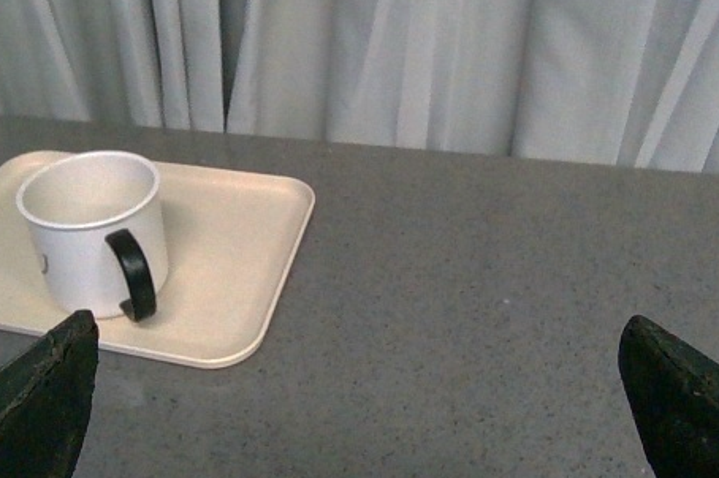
Q: Would you say the mug @ x=91, y=208 is less than 0.6 m from the gripper's fingertips?
A: Yes
